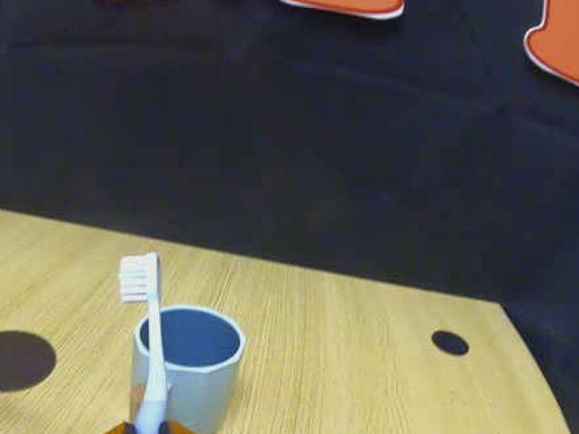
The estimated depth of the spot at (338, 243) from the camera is 56.2 cm.
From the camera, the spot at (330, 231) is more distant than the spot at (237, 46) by 12.1 cm.
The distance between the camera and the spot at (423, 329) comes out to 49.9 cm.
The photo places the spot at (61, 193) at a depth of 55.3 cm.
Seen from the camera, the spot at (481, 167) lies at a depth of 48.3 cm.
